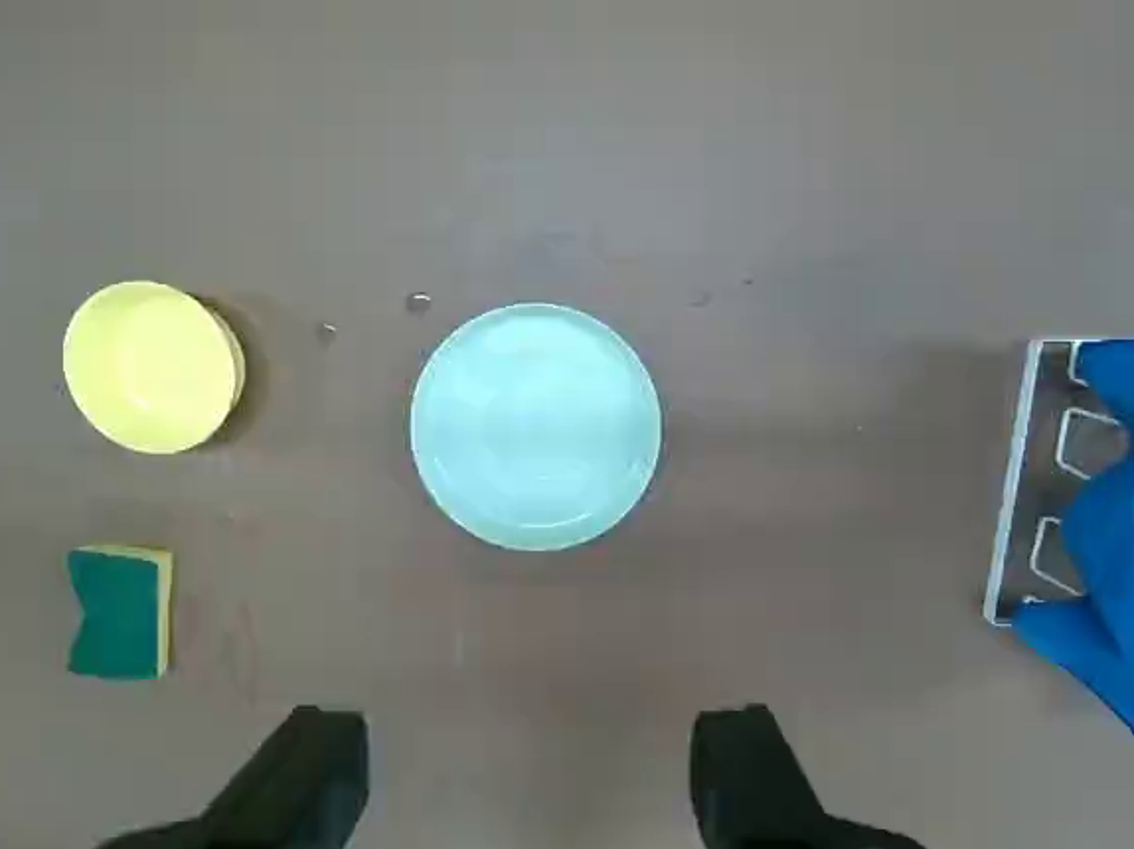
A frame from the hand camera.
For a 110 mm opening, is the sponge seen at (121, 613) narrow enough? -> Yep
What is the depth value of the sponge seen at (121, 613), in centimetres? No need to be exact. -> From the lens, the sponge seen at (121, 613) is about 60 cm away.
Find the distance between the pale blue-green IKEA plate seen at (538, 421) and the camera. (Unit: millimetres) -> The z-distance from the camera to the pale blue-green IKEA plate seen at (538, 421) is 576 mm.
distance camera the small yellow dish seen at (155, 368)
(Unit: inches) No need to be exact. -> The small yellow dish seen at (155, 368) is at a depth of 22 in.
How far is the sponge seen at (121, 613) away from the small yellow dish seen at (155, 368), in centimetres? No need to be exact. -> The actual distance between the sponge seen at (121, 613) and the small yellow dish seen at (155, 368) is close to 20 cm.
